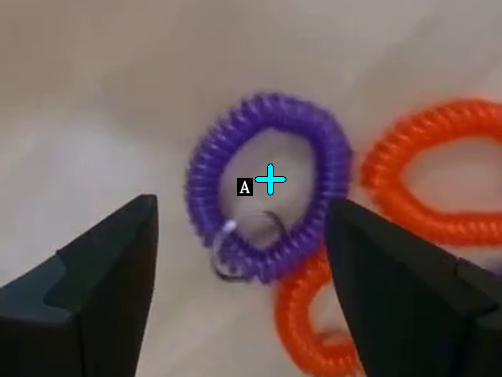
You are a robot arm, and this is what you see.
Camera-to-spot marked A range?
14.2cm
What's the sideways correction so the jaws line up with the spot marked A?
0.8cm right
